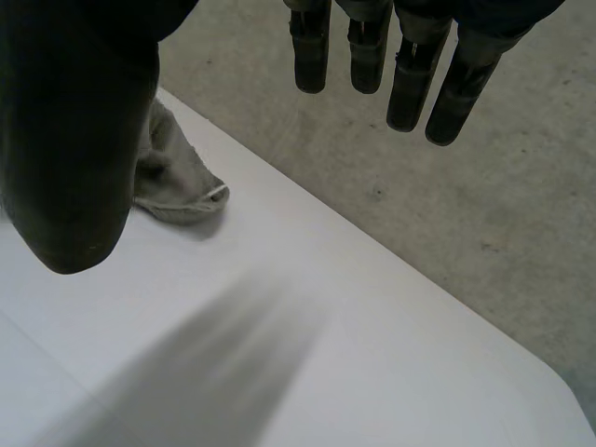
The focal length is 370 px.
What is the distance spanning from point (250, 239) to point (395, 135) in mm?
347

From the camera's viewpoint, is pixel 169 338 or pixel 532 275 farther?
pixel 532 275

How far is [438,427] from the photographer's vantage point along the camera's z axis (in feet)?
1.085

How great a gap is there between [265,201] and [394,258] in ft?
0.859

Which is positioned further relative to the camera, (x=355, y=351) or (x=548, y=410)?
(x=548, y=410)

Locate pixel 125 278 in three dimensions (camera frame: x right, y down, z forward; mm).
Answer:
(-130, 45, 281)

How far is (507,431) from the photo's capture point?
1.272ft

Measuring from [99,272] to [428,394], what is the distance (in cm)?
32.5

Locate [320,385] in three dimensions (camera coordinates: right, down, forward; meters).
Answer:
(0.021, 0.134, 0.299)

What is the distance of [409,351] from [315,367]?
152mm

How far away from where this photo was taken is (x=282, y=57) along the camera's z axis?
67.2 centimetres

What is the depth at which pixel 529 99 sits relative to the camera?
0.552 metres

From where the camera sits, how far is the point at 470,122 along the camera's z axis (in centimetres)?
58.7

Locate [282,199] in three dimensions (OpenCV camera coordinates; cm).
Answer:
(-2.0, -3.4, 60.7)

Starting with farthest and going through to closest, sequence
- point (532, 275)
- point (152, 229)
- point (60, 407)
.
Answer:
point (532, 275), point (152, 229), point (60, 407)

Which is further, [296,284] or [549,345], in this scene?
[549,345]

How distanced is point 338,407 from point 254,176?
1.375 ft

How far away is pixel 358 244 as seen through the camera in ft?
2.030

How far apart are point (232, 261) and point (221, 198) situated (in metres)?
0.086

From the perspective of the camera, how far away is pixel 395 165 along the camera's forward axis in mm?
646

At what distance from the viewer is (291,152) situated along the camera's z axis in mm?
709

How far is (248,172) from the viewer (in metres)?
0.625

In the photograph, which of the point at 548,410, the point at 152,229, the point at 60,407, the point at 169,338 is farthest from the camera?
the point at 548,410
